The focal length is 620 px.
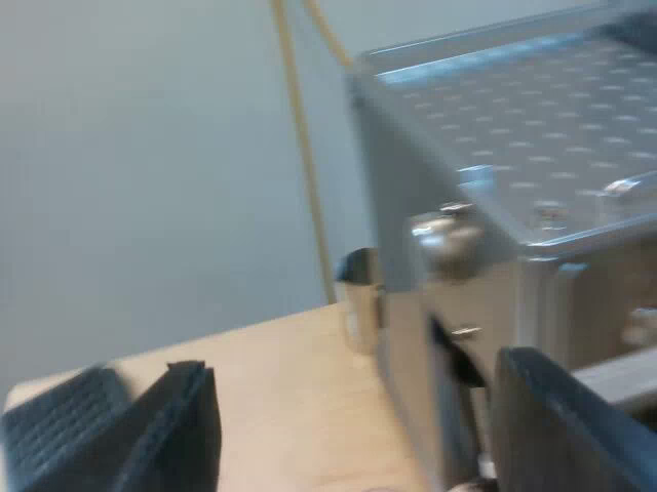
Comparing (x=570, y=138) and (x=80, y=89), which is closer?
(x=570, y=138)

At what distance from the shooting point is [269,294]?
3.418ft

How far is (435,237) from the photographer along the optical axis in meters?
0.287

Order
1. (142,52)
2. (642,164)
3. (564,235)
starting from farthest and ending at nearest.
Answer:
(142,52), (642,164), (564,235)

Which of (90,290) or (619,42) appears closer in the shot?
(619,42)

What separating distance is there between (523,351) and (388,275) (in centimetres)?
33.5

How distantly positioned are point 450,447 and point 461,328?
148 millimetres

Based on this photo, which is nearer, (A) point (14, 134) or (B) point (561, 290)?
(B) point (561, 290)

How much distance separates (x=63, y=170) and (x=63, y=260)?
0.145 meters

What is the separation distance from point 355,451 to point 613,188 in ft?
1.281

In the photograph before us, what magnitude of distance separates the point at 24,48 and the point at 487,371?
2.337ft

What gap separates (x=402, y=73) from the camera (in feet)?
1.218

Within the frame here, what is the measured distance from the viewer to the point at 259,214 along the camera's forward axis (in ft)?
3.147

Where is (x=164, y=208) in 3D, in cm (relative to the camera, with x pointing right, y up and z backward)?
(-25.2, 7.8, -91.5)

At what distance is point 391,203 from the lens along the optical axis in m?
0.384

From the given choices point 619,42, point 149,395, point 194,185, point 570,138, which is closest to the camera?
point 149,395

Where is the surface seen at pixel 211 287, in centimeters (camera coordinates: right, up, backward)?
(-20.2, -4.2, -100.7)

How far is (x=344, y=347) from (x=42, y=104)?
19.61 inches

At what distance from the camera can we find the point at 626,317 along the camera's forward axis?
0.787ft

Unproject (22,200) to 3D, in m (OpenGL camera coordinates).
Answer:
(-0.430, 0.084, -0.857)

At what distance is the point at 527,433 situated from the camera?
10.1cm

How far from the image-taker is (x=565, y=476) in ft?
0.291

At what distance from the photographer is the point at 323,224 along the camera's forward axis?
989 mm
